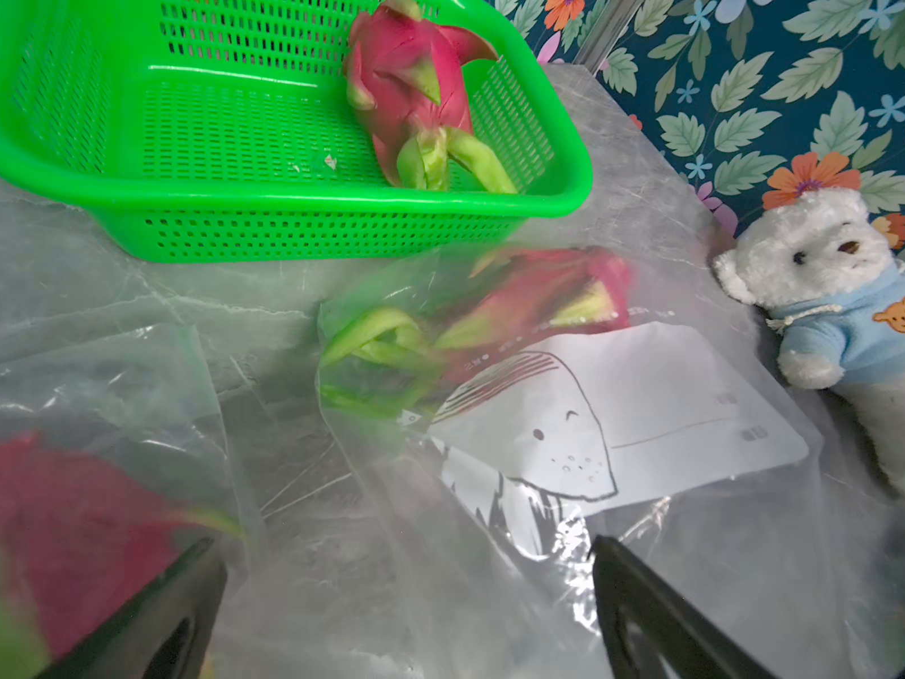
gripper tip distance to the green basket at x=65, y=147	29.2 cm
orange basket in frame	No
